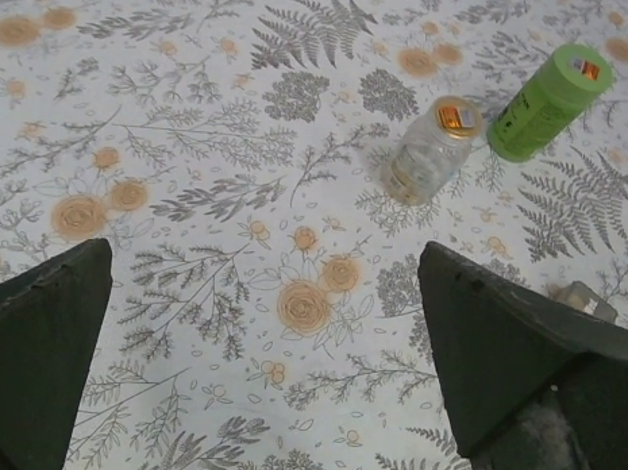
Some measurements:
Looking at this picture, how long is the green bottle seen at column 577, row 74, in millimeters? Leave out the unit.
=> 115
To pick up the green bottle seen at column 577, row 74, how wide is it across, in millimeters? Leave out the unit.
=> 48
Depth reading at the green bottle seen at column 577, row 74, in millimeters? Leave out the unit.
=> 407
